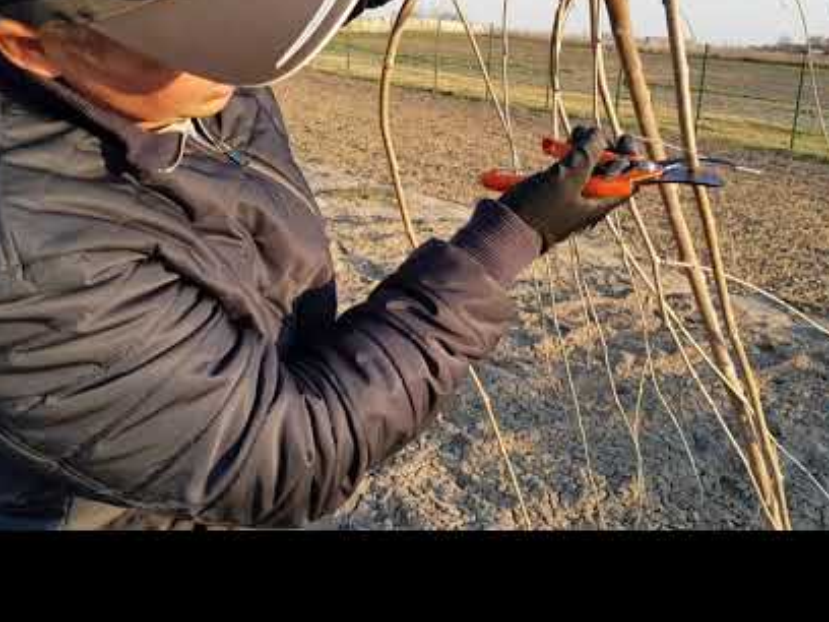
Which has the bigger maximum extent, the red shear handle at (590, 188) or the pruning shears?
pruning shears

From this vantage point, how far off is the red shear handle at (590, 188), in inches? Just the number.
38.9

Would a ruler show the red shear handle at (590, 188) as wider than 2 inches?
no

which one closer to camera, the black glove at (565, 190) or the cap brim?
cap brim

